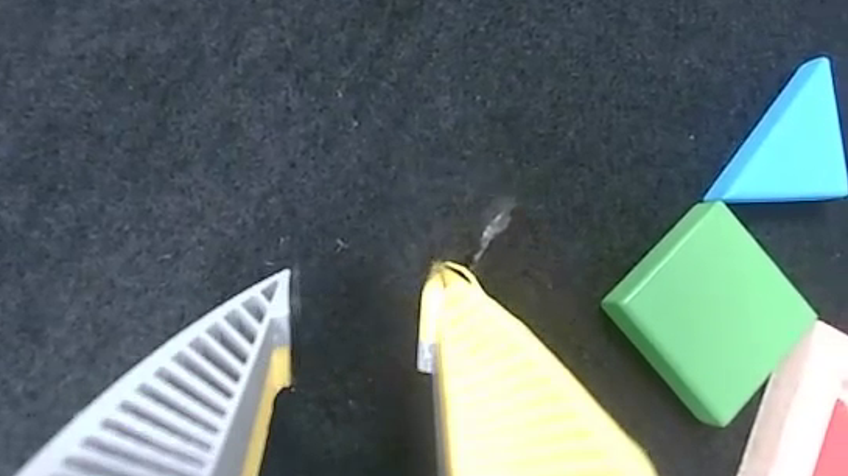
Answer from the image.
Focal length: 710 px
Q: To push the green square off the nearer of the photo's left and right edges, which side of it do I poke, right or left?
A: left
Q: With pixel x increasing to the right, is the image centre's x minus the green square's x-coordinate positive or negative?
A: negative
